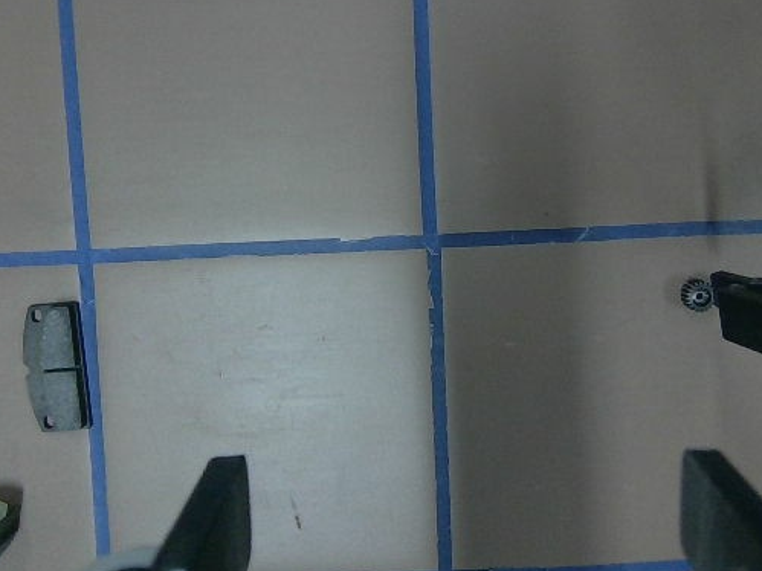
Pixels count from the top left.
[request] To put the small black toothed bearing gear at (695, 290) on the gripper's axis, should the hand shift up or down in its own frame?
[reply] down
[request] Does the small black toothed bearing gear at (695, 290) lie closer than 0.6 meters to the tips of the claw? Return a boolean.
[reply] true
